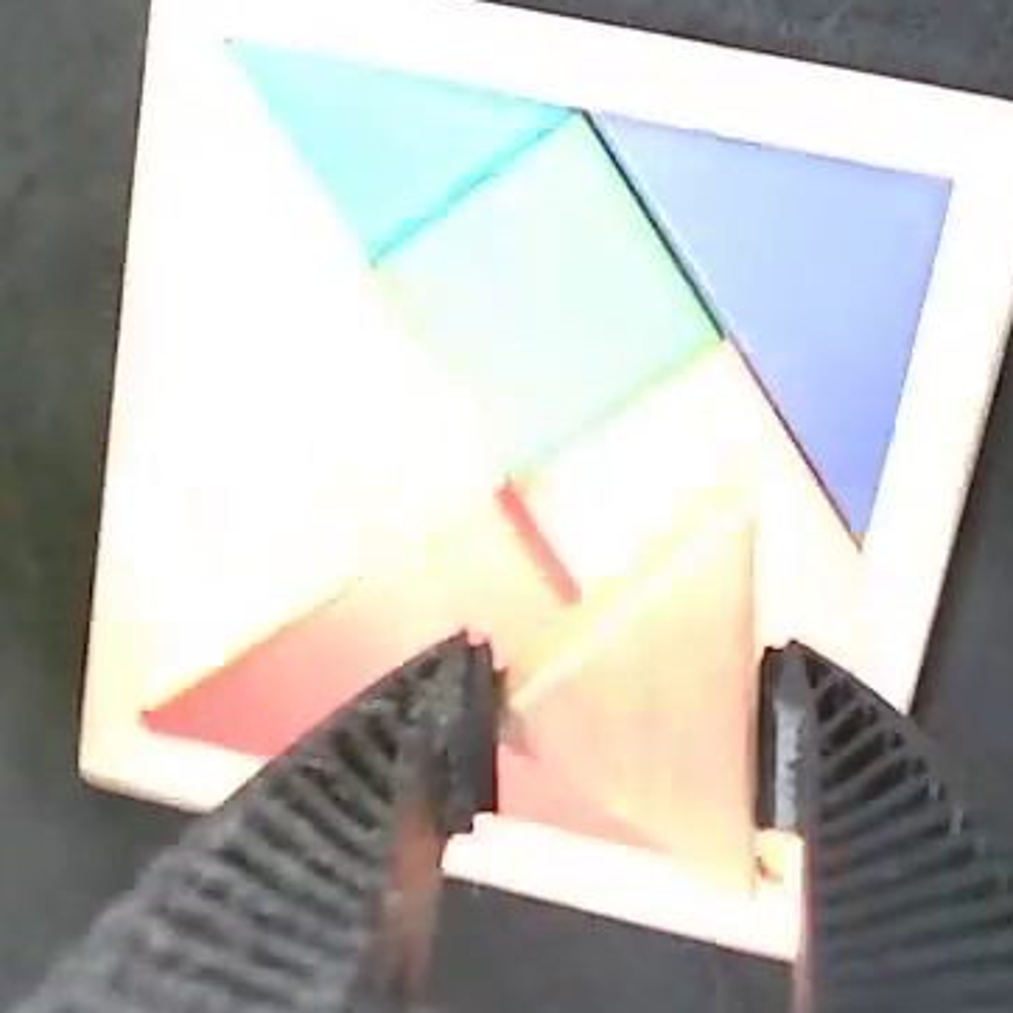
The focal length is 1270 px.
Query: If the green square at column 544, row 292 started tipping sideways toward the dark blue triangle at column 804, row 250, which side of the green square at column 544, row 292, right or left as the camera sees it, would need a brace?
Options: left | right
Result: right
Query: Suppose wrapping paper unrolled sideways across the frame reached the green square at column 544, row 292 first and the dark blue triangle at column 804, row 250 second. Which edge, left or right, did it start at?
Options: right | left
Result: left
